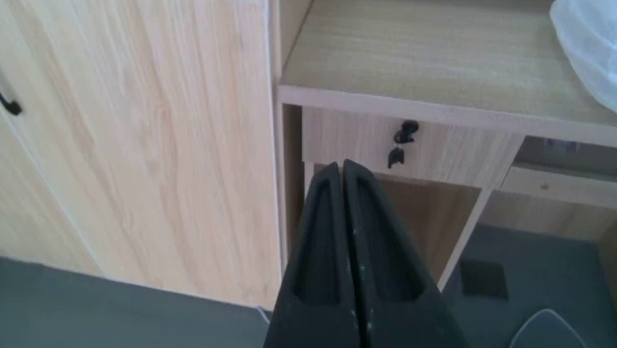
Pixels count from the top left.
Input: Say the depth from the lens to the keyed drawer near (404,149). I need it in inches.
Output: 21.0 in
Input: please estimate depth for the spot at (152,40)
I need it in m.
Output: 0.473 m
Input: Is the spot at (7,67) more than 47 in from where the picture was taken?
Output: No
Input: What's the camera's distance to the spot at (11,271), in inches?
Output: 38.2 in
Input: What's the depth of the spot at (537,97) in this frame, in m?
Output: 0.485 m
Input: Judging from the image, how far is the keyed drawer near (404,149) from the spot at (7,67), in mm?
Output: 497 mm
